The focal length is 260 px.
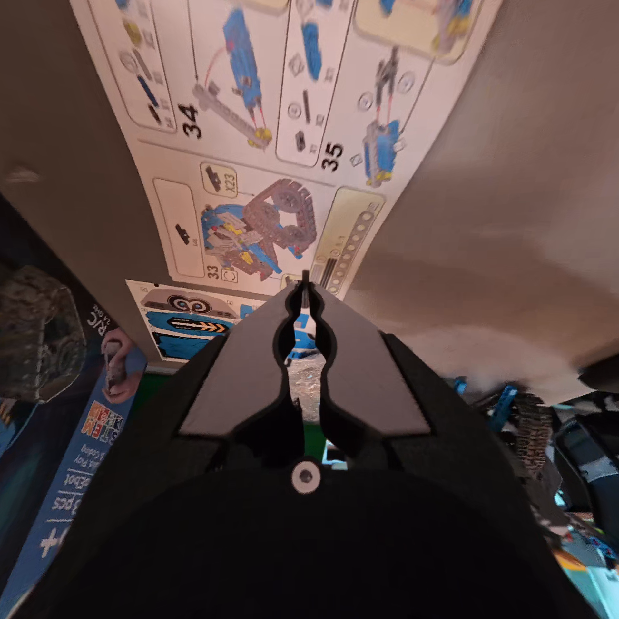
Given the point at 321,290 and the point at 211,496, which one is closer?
the point at 211,496

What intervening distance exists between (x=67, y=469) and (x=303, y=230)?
8.92 inches

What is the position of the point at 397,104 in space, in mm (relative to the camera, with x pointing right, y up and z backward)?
(33, 75, -96)

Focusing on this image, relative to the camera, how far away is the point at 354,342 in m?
0.09

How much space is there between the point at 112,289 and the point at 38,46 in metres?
0.14

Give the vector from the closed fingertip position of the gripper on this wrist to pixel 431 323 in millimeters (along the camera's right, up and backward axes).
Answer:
(107, -26, -75)

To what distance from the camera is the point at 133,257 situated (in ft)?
0.58

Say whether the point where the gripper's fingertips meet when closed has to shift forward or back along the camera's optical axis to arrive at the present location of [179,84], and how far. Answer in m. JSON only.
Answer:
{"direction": "back", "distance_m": 0.059}

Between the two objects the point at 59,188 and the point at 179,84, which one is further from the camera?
the point at 59,188

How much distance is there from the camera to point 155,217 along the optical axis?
150 mm

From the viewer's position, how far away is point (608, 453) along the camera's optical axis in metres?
1.27

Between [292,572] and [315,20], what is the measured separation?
0.446 feet

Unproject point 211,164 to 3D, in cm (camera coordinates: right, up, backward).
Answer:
(-4.6, 6.8, -12.1)

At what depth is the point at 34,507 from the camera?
0.15 metres

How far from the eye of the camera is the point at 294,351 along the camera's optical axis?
0.27m

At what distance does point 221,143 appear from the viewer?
11.2cm

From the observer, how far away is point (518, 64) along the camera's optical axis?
0.325 feet

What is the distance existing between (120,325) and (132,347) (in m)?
0.03

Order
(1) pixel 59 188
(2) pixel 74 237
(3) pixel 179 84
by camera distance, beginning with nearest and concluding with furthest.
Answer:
(3) pixel 179 84
(1) pixel 59 188
(2) pixel 74 237

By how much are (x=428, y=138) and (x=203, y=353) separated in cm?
11.9

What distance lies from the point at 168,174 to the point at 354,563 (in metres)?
0.16

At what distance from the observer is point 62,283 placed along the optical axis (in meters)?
0.18

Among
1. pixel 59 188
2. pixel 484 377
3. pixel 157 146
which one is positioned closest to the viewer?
pixel 157 146

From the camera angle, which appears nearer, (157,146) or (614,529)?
(157,146)

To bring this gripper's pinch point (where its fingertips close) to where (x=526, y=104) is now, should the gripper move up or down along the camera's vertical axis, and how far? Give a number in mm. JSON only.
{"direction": "up", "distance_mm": 71}

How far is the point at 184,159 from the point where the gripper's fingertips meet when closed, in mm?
86

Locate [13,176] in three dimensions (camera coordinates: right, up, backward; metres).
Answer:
(-0.154, 0.069, -0.135)
